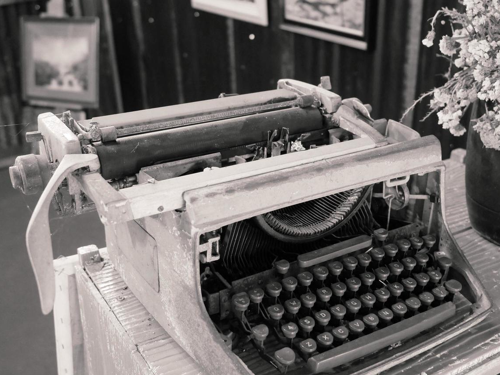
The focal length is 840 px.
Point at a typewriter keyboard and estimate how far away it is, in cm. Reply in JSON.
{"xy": [343, 303], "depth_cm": 83.6}
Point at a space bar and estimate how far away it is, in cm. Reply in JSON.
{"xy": [380, 339], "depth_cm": 79.7}
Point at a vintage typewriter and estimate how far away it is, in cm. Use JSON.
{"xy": [264, 235], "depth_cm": 88.9}
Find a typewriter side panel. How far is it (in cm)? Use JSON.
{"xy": [180, 297], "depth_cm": 78.8}
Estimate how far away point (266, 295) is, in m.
0.827
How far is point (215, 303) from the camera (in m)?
0.812
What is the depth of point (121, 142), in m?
0.846
